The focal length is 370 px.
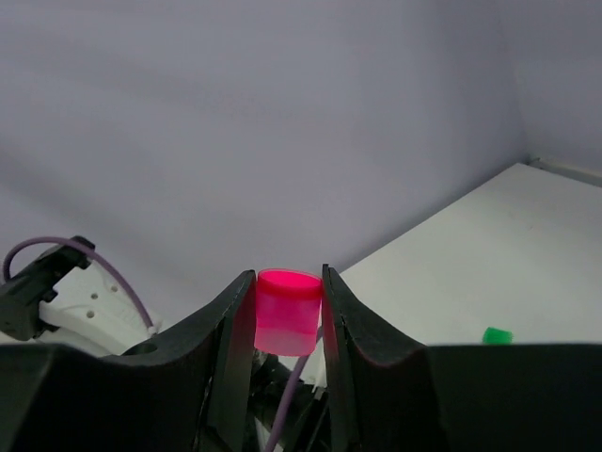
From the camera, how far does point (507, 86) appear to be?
2.465 ft

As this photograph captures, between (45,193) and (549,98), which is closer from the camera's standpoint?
(45,193)

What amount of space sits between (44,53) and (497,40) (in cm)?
77.4

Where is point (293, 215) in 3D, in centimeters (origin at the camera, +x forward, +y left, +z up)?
(74.5, 1.9, 2.7)

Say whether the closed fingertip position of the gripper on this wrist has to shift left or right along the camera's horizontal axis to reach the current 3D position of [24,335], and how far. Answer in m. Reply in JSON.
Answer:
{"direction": "left", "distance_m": 0.276}

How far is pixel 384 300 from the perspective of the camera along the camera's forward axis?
0.669 metres

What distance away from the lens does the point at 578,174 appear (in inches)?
27.47

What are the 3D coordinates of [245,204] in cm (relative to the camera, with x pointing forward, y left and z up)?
(71.1, 11.0, 4.6)

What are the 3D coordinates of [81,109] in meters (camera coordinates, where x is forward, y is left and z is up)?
(0.571, 0.343, 0.185)

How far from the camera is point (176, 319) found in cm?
77.1

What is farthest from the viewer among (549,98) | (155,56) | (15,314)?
(549,98)

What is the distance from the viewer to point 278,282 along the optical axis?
0.140 metres

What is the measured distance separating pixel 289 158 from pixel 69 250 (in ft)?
1.331

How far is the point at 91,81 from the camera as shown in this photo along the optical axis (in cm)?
55.8

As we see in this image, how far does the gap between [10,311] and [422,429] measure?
0.442 m

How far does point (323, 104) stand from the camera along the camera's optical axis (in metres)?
0.674

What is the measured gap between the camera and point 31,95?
0.545 metres

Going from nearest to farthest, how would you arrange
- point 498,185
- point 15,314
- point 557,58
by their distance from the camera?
point 15,314, point 557,58, point 498,185

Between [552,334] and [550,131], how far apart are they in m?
0.444

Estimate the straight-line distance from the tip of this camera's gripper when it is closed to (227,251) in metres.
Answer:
0.609

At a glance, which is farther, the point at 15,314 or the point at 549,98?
the point at 549,98

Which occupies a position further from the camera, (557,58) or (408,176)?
(408,176)

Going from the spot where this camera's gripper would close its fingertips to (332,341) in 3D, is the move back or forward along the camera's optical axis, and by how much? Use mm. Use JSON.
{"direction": "back", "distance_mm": 65}

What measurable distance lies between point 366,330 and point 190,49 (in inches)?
24.14

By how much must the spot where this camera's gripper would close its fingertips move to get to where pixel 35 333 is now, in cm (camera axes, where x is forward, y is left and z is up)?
(22.8, 26.9, -8.8)

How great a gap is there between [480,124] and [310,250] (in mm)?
441

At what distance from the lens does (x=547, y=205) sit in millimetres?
656
